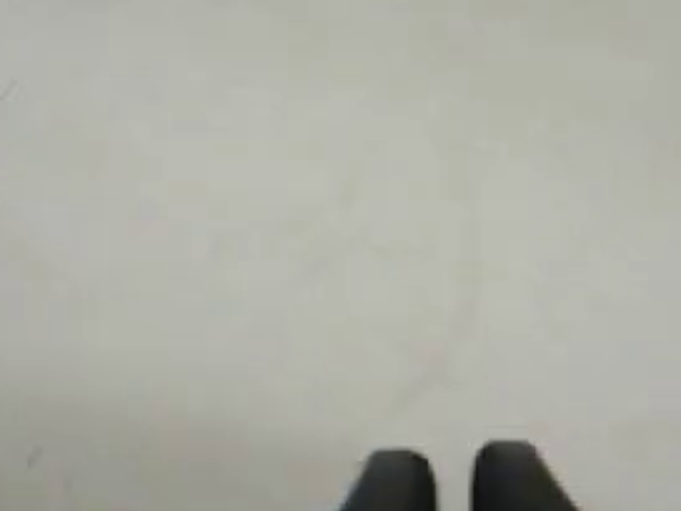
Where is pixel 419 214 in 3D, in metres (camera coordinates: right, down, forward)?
(0.019, -0.010, 0.300)

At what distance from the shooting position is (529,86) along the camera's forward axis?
0.994 ft

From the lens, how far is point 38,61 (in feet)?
0.97

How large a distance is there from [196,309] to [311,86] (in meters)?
0.06

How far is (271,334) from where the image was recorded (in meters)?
0.30

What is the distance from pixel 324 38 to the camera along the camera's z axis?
0.30 meters

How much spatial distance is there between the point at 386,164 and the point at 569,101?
0.159 ft

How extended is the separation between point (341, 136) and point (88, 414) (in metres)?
0.09

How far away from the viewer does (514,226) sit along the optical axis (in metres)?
0.30

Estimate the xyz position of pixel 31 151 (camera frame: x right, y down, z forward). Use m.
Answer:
(-0.073, -0.025, 0.296)

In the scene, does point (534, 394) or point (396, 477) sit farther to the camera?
point (534, 394)

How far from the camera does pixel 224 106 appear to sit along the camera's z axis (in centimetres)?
29.9

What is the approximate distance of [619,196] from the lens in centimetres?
30.3

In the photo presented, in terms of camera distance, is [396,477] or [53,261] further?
[53,261]

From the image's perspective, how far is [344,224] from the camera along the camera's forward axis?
29.9 centimetres

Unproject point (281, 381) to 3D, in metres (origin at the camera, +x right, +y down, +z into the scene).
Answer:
(-0.014, 0.030, 0.297)

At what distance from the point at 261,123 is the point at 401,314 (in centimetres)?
5.7

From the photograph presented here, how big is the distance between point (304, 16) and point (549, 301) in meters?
0.09

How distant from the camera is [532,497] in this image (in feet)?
0.34

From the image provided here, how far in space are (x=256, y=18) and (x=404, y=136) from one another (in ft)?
0.15
